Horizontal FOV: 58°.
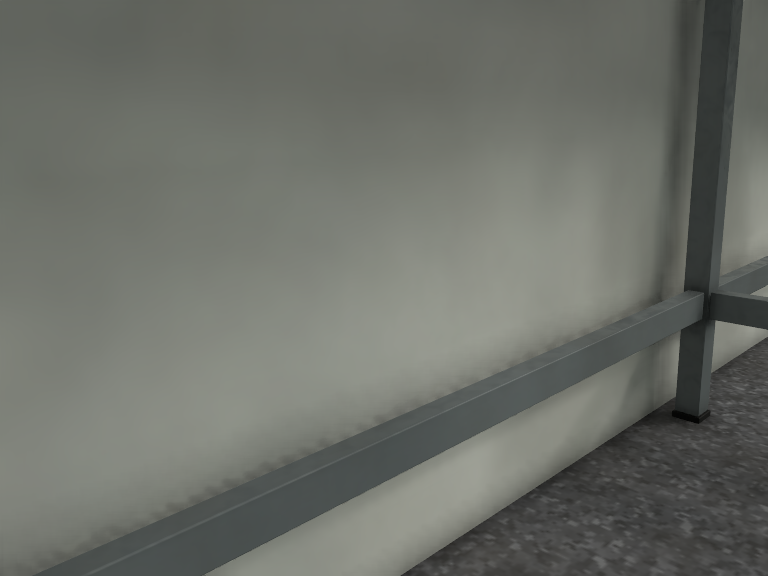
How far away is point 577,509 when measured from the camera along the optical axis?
815 millimetres

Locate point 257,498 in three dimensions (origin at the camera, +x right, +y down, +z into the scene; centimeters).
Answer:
(-8.9, 14.8, 48.7)

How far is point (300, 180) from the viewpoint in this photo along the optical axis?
21.51 inches

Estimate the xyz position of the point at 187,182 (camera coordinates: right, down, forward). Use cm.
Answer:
(-13.7, -7.3, 48.1)

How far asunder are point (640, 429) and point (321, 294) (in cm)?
64.4

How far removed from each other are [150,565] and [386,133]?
1.253 feet

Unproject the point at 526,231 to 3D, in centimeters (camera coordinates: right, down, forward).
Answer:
(15.9, -6.3, 76.8)

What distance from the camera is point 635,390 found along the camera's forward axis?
1020 millimetres

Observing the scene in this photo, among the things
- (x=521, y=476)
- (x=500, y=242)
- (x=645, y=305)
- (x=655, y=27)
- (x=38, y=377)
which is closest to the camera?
(x=38, y=377)

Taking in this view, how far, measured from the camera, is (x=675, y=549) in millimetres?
735

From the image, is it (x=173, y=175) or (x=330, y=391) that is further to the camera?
(x=330, y=391)

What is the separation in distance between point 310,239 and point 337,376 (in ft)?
0.415

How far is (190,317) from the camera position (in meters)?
0.498

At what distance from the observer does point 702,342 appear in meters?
0.999

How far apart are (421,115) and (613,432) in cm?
59.4

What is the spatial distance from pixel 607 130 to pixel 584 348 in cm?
28.0

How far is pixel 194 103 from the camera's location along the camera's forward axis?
475 millimetres

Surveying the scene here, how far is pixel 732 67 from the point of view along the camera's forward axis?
917 millimetres

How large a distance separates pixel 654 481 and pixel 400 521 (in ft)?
1.212

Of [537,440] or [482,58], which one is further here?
[537,440]

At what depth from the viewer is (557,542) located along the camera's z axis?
754 mm

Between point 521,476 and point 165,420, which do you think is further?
point 521,476

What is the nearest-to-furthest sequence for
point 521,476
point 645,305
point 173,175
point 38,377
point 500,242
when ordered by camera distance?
point 38,377 < point 173,175 < point 500,242 < point 521,476 < point 645,305
